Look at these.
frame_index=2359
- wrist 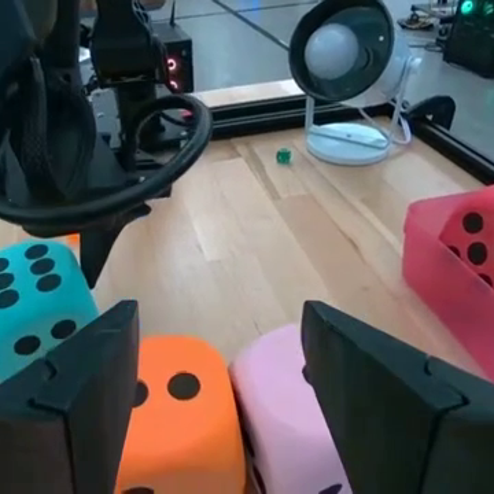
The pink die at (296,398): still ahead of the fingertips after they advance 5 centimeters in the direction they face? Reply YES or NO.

YES

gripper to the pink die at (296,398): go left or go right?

right

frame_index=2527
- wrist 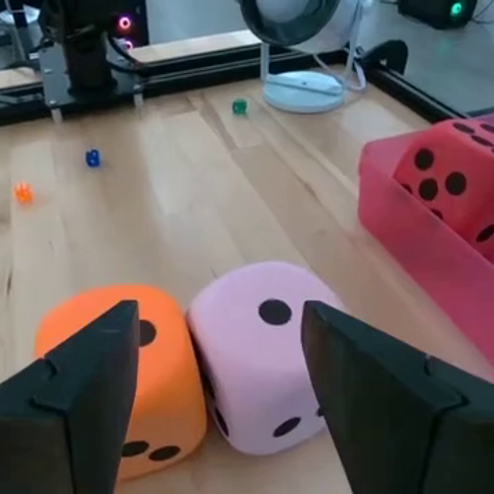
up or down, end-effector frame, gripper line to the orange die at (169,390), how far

down 8.4 centimeters

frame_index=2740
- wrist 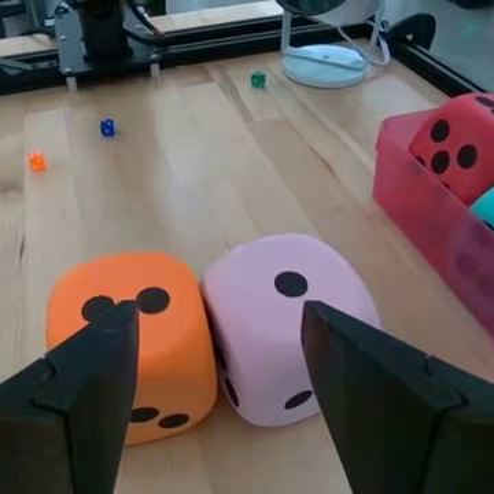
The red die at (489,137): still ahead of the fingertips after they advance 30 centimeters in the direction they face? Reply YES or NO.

NO

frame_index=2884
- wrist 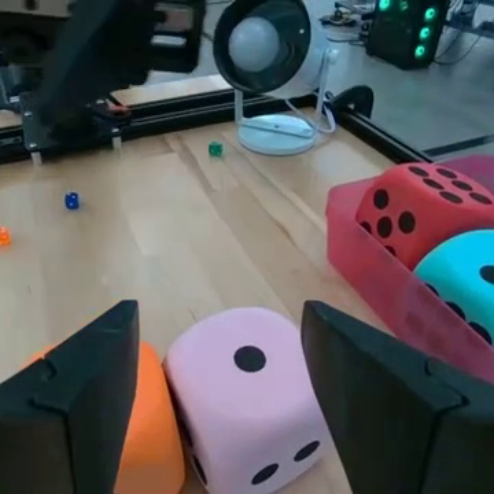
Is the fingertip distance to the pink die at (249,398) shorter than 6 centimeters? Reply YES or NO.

NO

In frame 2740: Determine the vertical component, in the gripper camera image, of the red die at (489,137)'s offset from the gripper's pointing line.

up 1.9 centimeters

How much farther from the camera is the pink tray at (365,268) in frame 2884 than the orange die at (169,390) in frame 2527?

13.9 centimeters

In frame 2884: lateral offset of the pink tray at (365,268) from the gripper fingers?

right 13.1 centimeters

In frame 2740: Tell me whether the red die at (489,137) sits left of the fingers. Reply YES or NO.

NO

